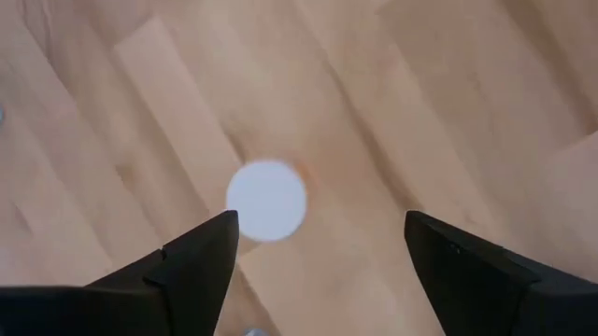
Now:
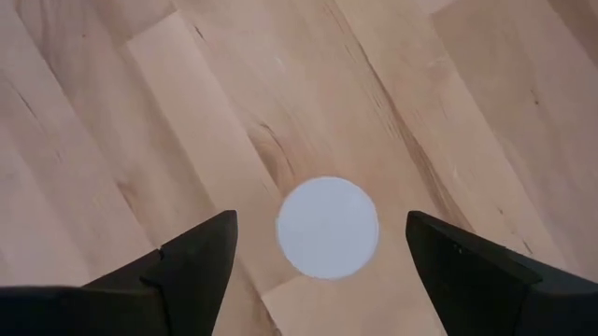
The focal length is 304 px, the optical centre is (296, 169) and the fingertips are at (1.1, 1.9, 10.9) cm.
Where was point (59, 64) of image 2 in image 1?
[61, 67]
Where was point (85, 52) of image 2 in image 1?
[81, 56]
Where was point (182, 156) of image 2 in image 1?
[166, 143]
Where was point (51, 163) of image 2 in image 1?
[61, 151]
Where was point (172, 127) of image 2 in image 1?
[156, 118]
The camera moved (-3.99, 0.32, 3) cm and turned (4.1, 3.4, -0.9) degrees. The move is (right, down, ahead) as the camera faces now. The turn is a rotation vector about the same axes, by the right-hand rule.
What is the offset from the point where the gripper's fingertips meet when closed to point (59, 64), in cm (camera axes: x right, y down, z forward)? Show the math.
Same point in image 1: (61, 67)
Lens distortion: small
Corrected for the turn = (61, 67) rotated by (-4.1, -3.4, 0.9) degrees = (38, 82)
Shift in x = 38 - 59 = -21 px
Pixels from centre = 38 - 296 = -258 px
Depth = (focal length × move right - pixels from centre × move ahead) / shift = (304 × (-3.99) - (-258) × 3) / (-21) = (-1212.96 - (-774)) / (-21) = -438.96 / (-21) = 20.9 cm
Right of the camera ≈ -16.6 cm
Down from the camera ≈ -7.3 cm
Offset = (right, down, depth) - fingertips = (-16.6, -7.3, 20.9) - (1.1, 1.9, 10.9) = (-17.7, -9.2, 10.0) cm
Is that point where the fingertips would close? no
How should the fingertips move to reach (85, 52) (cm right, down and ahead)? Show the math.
Same point in image 1: (81, 56)
Lens distortion: small
Corrected for the turn = (81, 56) rotated by (-4.1, -3.4, 0.9) degrees = (60, 72)
Shift in x = 60 - 85 = -25 px
Pixels from centre = 60 - 296 = -236 px
Depth = (focal length × move right - pixels from centre × move ahead) / shift = (304 × (-3.99) - (-236) × 3) / (-25) = (-1212.96 - (-708)) / (-25) = -504.96 / (-25) = 20.2 cm
Right of the camera ≈ -14.3 cm
Down from the camera ≈ -7.9 cm
Offset = (right, down, depth) - fingertips = (-14.3, -7.9, 20.2) - (1.1, 1.9, 10.9) = (-15.4, -9.8, 9.3) cm
Is that point where the fingertips would close? no
